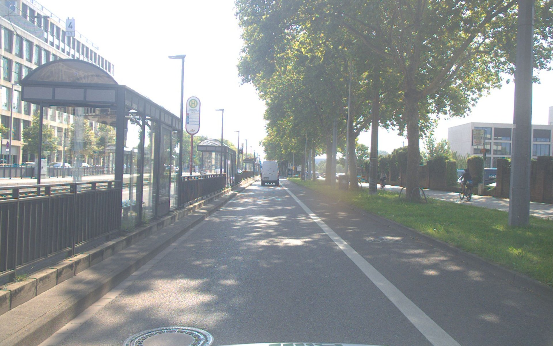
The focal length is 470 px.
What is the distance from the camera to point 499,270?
705 centimetres

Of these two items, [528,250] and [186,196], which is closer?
[528,250]

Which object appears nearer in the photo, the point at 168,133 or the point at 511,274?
the point at 511,274

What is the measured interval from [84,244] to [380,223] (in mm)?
8819

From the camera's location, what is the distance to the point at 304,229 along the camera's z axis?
39.6ft

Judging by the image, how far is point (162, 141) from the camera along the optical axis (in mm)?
11128

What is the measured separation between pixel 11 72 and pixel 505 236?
6962 centimetres

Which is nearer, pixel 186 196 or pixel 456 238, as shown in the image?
pixel 456 238

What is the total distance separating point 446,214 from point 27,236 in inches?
502

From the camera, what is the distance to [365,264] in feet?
24.9

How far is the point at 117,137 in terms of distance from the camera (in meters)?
8.25

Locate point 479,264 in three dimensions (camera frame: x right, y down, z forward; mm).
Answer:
(3287, 1483, 7696)

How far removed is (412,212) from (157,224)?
851 centimetres

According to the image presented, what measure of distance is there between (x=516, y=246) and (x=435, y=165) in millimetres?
36486

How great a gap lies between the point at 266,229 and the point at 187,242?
2.82 meters

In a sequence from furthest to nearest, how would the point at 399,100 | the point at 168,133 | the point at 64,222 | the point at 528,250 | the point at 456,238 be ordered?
the point at 399,100 > the point at 168,133 > the point at 456,238 > the point at 528,250 > the point at 64,222

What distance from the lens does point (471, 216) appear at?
575 inches

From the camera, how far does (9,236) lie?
15.3 ft

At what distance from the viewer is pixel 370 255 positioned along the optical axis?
8419 mm

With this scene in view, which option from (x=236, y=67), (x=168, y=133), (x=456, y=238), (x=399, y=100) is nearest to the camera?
(x=456, y=238)

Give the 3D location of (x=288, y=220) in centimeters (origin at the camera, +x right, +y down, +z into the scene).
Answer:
(23, 146, 1431)

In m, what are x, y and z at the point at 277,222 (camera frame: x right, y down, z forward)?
(-0.10, 1.46, 13.72)

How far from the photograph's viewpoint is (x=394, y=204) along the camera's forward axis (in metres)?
18.8
